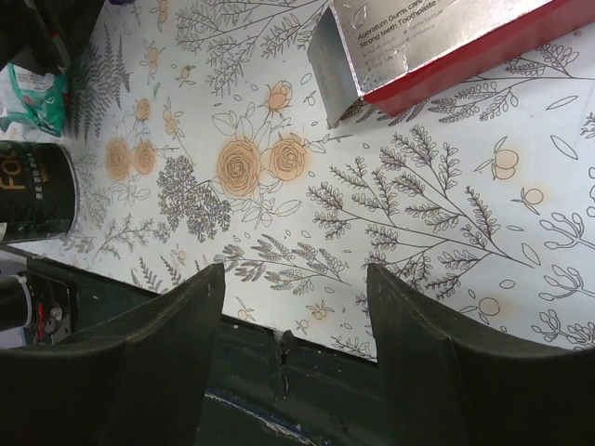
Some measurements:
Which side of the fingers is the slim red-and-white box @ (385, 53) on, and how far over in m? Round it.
0.04 m right
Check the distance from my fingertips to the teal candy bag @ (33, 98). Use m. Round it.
0.35 m
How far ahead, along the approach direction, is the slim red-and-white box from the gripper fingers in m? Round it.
0.07 m
